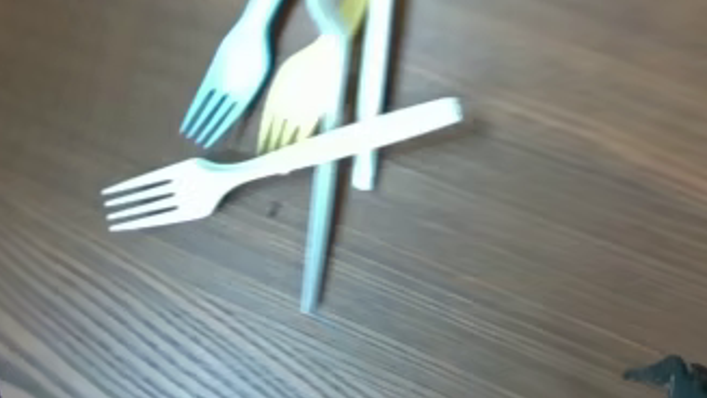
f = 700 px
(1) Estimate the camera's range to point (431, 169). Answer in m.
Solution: Approximately 0.280 m.
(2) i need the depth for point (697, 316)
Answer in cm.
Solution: Approximately 25.1 cm.
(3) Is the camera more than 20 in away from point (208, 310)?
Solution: No.
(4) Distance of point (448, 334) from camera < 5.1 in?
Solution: No.
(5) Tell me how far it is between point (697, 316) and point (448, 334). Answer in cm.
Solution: Approximately 8.9 cm.
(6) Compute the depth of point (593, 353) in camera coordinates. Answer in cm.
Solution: Approximately 26.4 cm.
